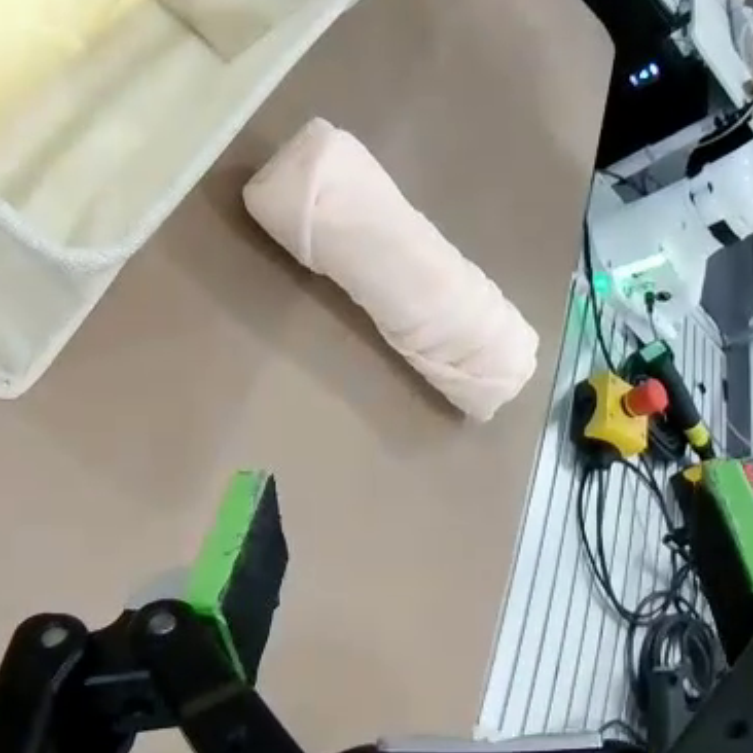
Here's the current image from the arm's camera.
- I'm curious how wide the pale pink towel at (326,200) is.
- 6.1 cm
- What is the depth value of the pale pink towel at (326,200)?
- 39.5 cm
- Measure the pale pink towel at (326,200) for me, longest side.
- 20.4 cm
